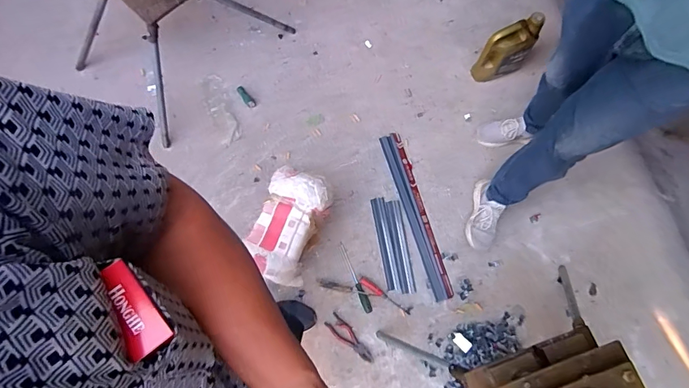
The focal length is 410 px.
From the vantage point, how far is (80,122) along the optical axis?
248 mm

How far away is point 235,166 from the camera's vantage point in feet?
4.947

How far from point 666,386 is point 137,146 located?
5.479ft

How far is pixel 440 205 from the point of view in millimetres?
1478

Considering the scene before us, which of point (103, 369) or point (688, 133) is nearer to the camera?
point (103, 369)

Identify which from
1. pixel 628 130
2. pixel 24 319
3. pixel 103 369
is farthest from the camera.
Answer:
pixel 628 130

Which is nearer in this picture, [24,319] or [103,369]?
[24,319]

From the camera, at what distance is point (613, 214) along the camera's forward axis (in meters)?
1.447

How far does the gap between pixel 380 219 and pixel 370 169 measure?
191mm

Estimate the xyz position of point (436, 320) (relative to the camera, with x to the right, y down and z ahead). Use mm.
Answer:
(310, 428, 1381)

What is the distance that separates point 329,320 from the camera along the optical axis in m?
1.385

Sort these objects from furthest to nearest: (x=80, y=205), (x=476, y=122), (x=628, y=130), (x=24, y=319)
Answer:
(x=476, y=122) > (x=628, y=130) > (x=80, y=205) > (x=24, y=319)

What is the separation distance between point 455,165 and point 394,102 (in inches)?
13.28

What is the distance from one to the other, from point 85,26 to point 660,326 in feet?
7.662

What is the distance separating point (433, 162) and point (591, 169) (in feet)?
1.811

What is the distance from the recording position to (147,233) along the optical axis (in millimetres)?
302

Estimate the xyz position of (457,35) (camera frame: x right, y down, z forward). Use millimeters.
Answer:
(462, -649, 1676)

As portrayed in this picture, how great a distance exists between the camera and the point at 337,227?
1.467 metres

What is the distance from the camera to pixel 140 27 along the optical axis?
156.1cm

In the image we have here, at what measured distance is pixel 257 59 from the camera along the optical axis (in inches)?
63.89

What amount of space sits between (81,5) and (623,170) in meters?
2.157

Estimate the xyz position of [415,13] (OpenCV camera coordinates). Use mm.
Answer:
(294, -749, 1698)

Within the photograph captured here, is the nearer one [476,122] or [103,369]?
[103,369]
